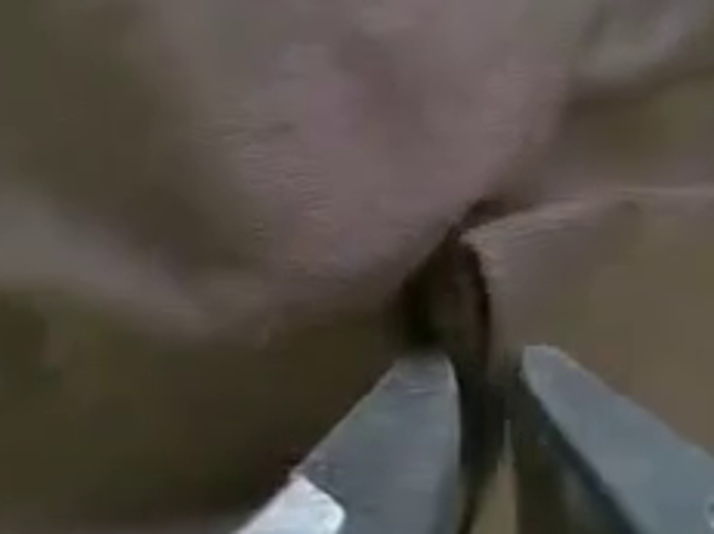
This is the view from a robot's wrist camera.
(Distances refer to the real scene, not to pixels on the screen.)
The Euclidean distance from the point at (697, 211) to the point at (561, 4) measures 3.4 centimeters.
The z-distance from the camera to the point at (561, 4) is 13.4 centimeters.
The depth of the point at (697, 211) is 13.6 centimeters.
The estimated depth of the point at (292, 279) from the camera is 12.6 centimeters.
